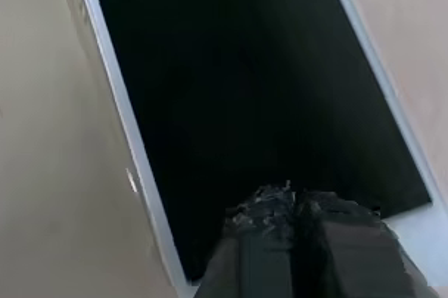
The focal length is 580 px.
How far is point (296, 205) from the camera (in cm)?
8.9
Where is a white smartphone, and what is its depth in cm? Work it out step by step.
Pixel: (249, 83)
Edge pixels: (122, 123), (365, 28)
Span in pixels = √((365 − 122)² + (123 − 28)²) = 261 px
Physical span ≈ 5.9 cm
Distance = focal length × physical span / span in pixels = 580 × 5.9 / 261 = 13.1 cm
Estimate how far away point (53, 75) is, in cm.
12.9
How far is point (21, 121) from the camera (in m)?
0.126
